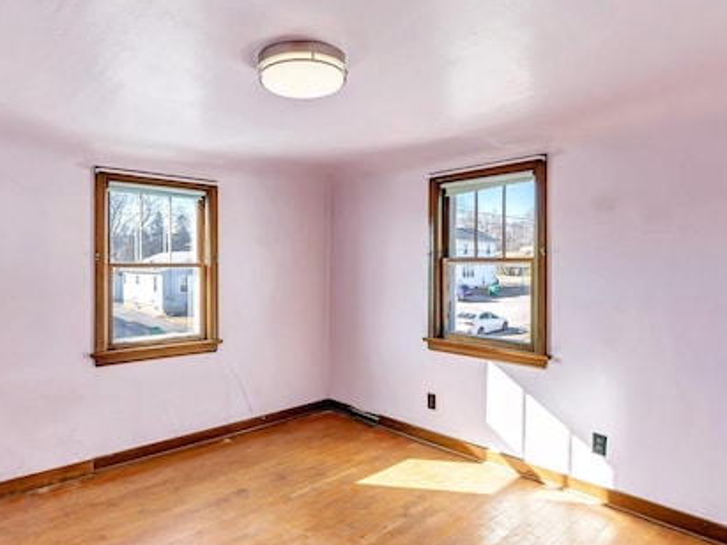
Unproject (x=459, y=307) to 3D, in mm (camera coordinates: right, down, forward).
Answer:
(741, 270, 4030)

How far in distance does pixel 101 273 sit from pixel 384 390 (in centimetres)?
247

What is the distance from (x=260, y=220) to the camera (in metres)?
4.39

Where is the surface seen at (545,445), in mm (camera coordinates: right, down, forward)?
(1174, 1119, 3374)

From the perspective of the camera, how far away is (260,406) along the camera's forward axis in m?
4.40

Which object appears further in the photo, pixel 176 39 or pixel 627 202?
pixel 627 202

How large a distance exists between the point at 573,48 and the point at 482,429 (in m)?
2.66

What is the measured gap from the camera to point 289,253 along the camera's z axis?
4610 millimetres

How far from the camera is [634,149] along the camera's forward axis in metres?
2.98

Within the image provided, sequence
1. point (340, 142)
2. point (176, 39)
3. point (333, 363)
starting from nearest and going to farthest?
point (176, 39), point (340, 142), point (333, 363)

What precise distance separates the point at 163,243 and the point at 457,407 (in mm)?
2594

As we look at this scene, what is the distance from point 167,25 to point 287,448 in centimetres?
313

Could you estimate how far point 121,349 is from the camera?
3.56m

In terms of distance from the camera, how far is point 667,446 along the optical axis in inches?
114

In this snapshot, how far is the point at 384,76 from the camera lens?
2230mm

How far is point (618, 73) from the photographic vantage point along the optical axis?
7.36 feet

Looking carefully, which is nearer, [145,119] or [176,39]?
[176,39]

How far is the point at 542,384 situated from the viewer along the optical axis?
3400 millimetres

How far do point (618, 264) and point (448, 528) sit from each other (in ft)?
5.91

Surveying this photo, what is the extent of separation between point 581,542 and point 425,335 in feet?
5.90

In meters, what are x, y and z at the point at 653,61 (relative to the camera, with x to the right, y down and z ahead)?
(1.17, -0.86, 2.11)

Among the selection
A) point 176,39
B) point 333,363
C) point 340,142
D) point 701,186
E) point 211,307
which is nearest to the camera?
point 176,39

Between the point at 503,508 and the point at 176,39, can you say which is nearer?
the point at 176,39
